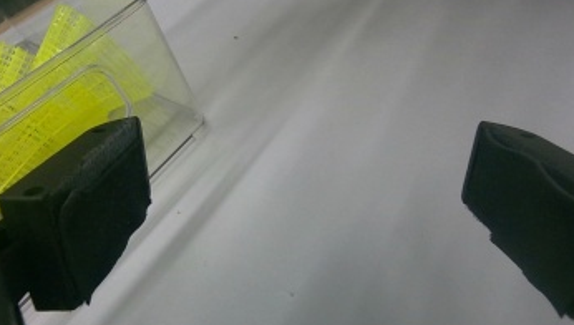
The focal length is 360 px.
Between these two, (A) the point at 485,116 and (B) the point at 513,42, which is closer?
(A) the point at 485,116

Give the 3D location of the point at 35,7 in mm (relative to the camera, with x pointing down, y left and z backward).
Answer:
(-104, 168, -231)

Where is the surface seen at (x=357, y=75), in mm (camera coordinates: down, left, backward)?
(-50, -40, -204)

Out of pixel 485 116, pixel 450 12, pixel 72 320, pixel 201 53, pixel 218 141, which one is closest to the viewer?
pixel 72 320

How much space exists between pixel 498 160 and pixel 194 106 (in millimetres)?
155

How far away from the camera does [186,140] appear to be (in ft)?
0.65

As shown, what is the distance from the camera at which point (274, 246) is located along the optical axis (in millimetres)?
148

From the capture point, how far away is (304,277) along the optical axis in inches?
5.40

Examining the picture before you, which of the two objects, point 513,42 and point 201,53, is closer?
point 513,42

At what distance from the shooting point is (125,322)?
139 millimetres

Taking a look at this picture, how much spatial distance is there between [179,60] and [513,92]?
20.5 cm

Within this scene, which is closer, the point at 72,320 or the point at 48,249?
the point at 48,249

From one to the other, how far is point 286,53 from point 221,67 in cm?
4.4

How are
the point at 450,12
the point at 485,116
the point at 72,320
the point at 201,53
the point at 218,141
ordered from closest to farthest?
1. the point at 72,320
2. the point at 485,116
3. the point at 218,141
4. the point at 450,12
5. the point at 201,53

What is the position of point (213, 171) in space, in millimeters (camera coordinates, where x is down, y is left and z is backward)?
(4, 37, -180)

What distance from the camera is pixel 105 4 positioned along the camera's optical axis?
0.548ft

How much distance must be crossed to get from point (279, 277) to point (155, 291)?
2.03 inches

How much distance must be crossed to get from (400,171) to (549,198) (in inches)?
3.50

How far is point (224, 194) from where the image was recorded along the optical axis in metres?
0.17

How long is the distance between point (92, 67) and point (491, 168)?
13.7 centimetres

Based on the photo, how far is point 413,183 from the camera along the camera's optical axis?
0.15m

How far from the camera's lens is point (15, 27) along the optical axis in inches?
11.87

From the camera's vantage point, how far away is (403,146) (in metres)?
0.17
